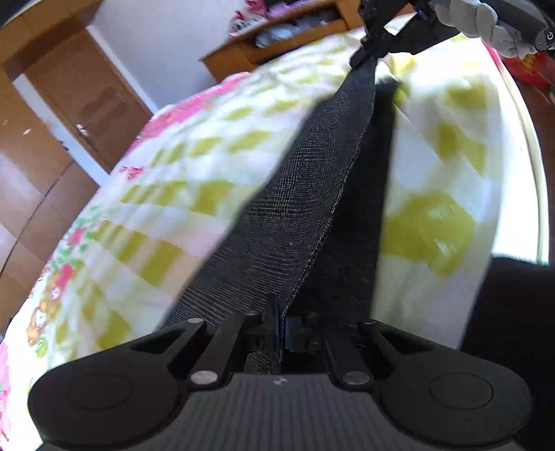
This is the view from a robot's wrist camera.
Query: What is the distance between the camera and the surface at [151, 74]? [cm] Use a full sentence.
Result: Looking through the camera, the surface at [151, 74] is about 222.2cm away.
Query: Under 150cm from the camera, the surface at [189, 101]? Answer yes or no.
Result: yes
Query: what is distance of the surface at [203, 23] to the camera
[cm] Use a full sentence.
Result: Looking through the camera, the surface at [203, 23] is about 150.8cm away.
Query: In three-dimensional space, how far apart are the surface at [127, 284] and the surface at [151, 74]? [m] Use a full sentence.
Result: The distance of the surface at [127, 284] from the surface at [151, 74] is about 2.988m.
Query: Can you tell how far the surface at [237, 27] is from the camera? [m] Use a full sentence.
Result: From where the picture was taken, the surface at [237, 27] is about 1.371m away.
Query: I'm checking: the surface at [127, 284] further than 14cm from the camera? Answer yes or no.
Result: yes
